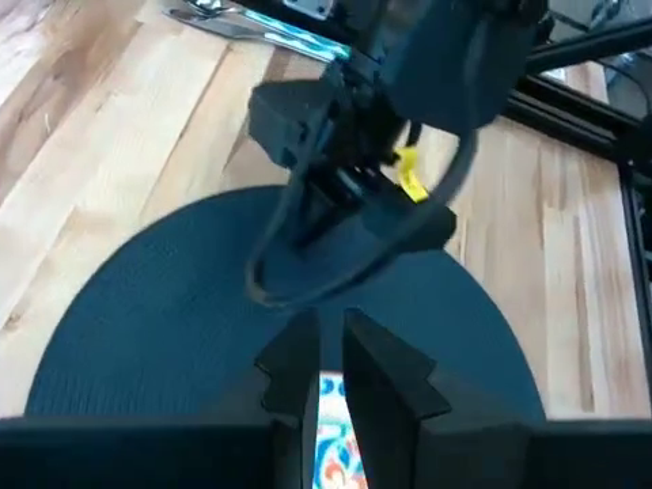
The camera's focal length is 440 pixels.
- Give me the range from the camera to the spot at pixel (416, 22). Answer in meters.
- roughly 0.201 m
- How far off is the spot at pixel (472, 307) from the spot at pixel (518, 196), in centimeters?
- roughly 15.8 cm
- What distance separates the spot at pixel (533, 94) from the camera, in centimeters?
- roughly 54.2 cm
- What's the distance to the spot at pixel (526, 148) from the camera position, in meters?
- roughly 0.520 m
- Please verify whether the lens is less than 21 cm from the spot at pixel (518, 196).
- no
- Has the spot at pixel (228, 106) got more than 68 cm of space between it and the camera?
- no
